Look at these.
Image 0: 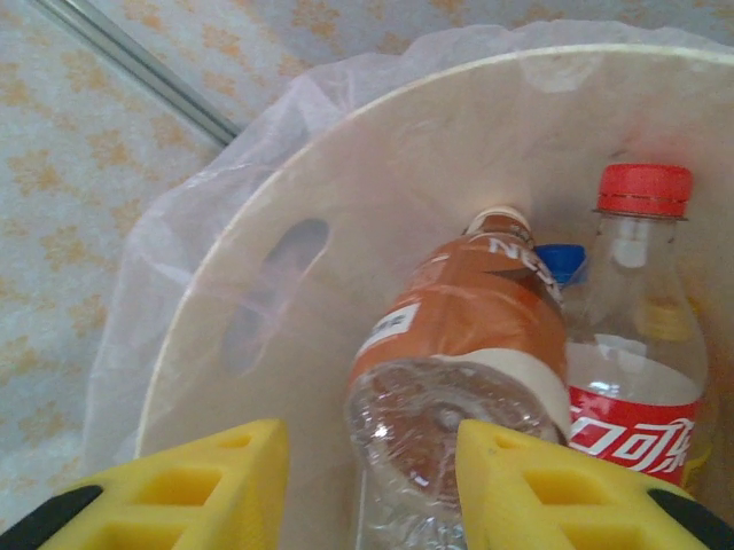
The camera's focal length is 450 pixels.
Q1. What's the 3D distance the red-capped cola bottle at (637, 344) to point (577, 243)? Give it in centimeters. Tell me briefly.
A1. About 8.9 cm, straight-line.

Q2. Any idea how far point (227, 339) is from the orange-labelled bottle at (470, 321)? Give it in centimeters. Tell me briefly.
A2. Estimated: 12.6 cm.

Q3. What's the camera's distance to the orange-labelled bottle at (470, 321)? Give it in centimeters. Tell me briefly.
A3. Around 12.3 cm.

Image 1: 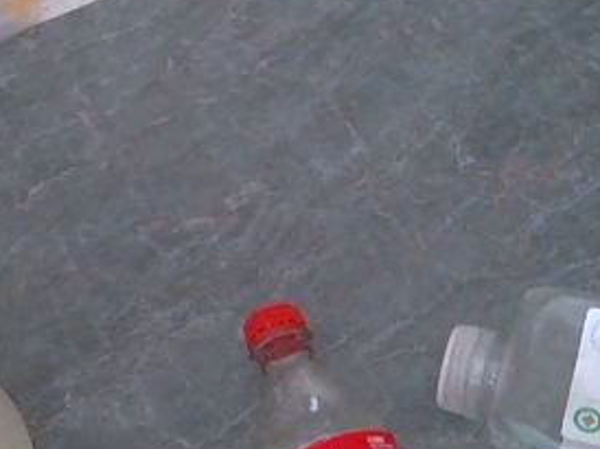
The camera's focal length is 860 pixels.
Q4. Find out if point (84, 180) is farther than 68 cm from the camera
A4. No

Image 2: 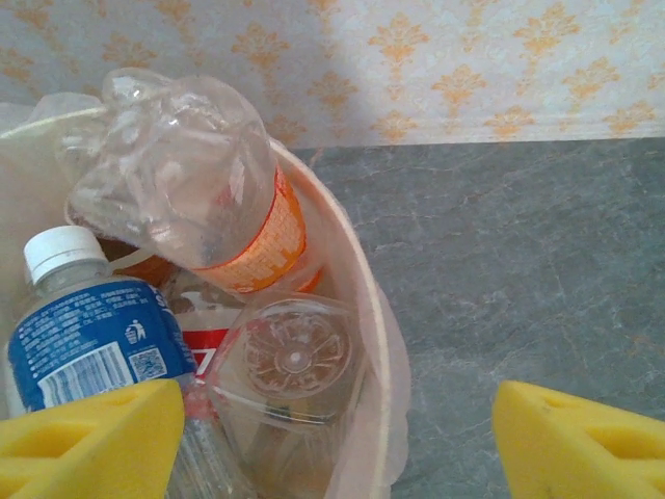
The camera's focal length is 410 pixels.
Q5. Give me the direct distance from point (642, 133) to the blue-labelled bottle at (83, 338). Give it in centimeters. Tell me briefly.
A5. Around 63.1 cm, point to point.

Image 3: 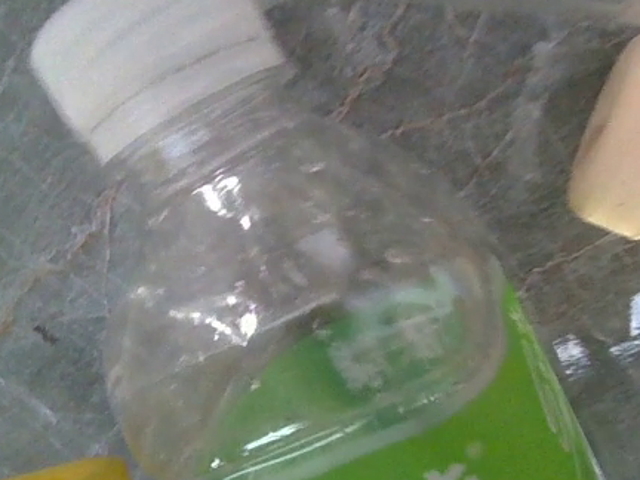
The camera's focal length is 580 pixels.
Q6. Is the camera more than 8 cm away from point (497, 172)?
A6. Yes

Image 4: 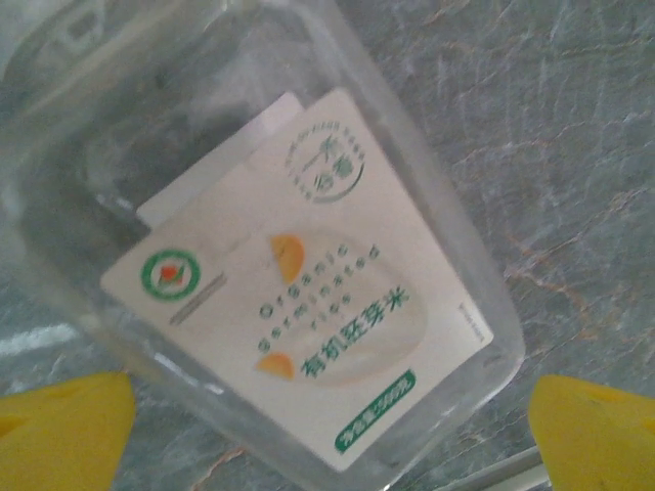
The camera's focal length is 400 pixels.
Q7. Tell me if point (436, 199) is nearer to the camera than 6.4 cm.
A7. No

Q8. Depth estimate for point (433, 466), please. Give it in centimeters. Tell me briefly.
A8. Somewhere near 22.0 cm.

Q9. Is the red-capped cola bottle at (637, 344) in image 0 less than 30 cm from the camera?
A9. Yes

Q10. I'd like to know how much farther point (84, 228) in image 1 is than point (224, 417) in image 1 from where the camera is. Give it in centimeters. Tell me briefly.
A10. It's 8.3 cm farther away.

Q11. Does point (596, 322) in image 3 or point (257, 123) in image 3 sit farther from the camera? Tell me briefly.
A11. Point (596, 322) in image 3.

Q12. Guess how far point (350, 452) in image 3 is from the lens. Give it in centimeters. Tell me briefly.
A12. Depth: 6.7 cm.

